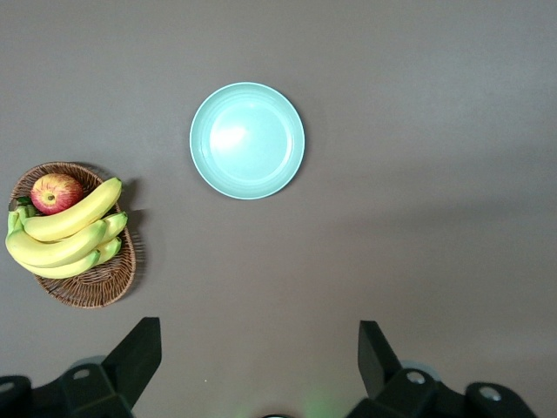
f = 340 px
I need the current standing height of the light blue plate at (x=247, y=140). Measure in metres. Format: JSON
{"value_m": 0.020}
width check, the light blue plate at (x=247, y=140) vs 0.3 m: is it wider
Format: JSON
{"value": false}
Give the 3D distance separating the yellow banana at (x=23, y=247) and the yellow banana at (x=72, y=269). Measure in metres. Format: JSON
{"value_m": 0.083}
